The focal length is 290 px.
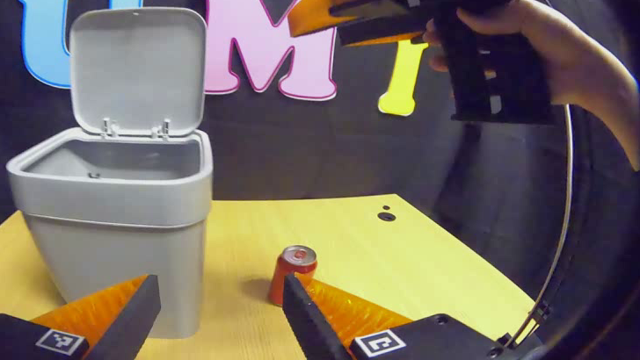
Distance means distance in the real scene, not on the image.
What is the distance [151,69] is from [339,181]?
66.4 cm

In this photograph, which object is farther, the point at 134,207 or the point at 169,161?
the point at 169,161

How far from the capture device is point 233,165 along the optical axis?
0.68m

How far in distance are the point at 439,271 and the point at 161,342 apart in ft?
2.00

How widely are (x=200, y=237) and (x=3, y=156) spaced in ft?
2.23

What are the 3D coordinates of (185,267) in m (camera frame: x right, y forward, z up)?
(-0.122, 0.237, -0.100)

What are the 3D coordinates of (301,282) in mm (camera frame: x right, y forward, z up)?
(-6, 141, -61)

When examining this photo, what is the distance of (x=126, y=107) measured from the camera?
299 millimetres

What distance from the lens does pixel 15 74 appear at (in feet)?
0.93

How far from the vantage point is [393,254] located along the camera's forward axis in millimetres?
673

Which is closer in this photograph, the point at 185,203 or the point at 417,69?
the point at 185,203

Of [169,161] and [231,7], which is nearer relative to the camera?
[169,161]

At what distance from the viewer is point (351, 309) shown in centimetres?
11.4

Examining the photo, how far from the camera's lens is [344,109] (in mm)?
721

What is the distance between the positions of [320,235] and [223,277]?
0.28 meters

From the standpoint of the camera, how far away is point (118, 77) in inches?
10.72

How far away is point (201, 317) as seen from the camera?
36.8 centimetres

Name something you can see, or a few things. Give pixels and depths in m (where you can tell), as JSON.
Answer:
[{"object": "black cable", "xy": [566, 212]}, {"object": "grey bin", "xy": [118, 220], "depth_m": 0.176}, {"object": "wooden table", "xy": [408, 265], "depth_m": 0.637}, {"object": "red pop can", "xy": [295, 264], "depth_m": 0.402}]
